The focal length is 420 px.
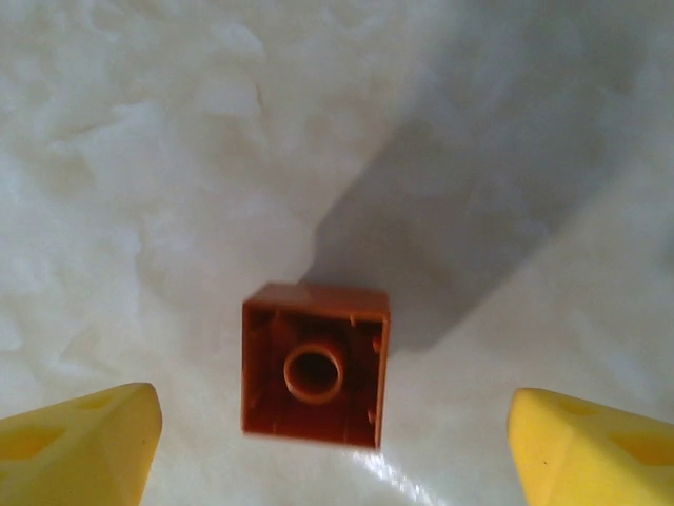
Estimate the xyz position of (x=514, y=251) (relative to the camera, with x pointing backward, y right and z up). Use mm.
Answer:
(-103, 46, 1)

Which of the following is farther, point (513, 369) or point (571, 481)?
point (513, 369)

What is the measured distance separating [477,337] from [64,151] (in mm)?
123

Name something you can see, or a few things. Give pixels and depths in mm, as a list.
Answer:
- orange-brown lego (315, 364): 98 mm

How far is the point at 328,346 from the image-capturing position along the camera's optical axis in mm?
91

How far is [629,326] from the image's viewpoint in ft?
0.336

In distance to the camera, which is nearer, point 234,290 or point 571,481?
point 571,481

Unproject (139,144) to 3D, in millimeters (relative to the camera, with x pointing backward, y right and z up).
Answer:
(-111, -51, 30)

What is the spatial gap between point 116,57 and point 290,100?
4.8 cm

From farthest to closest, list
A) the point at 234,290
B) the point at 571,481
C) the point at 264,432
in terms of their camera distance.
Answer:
the point at 234,290 → the point at 264,432 → the point at 571,481

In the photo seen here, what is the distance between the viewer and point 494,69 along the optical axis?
0.320 ft

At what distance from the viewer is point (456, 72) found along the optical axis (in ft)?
0.324

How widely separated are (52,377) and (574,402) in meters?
0.142

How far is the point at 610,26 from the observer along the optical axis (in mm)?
93

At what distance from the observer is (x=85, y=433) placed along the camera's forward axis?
0.068 m

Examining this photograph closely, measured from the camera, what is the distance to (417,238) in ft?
0.347

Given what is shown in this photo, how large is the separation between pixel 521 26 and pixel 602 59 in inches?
0.79

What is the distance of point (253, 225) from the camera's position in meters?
0.111
